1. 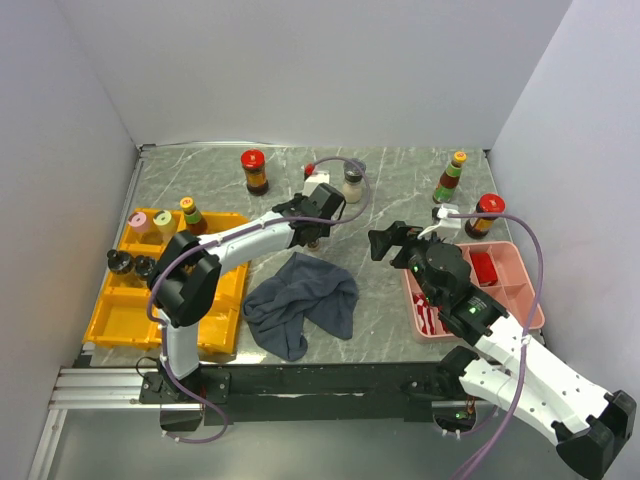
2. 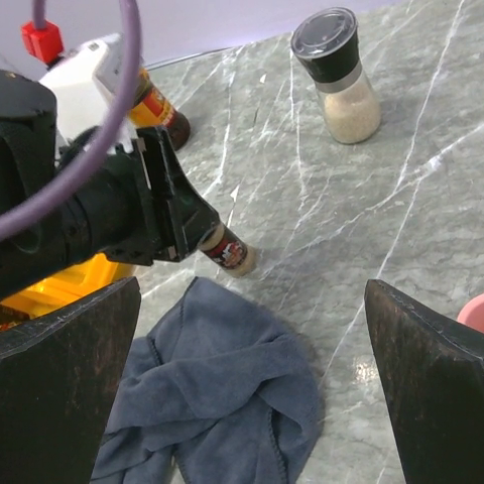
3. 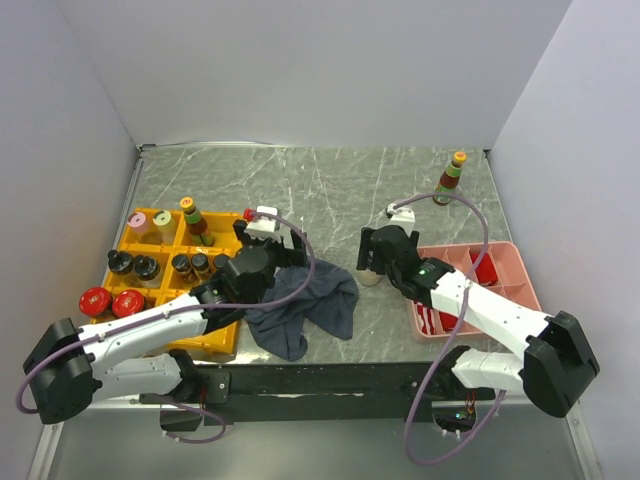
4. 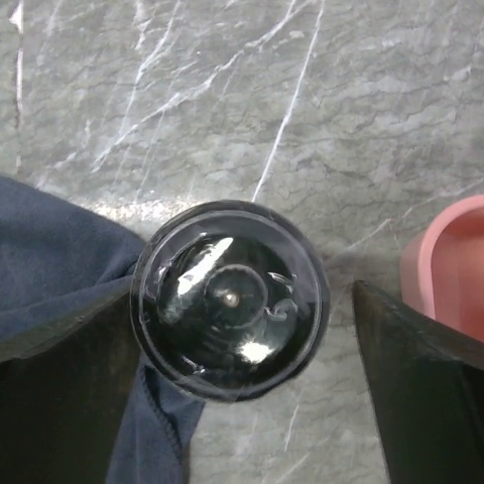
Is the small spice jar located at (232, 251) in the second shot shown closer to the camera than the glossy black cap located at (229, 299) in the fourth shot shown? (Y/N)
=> N
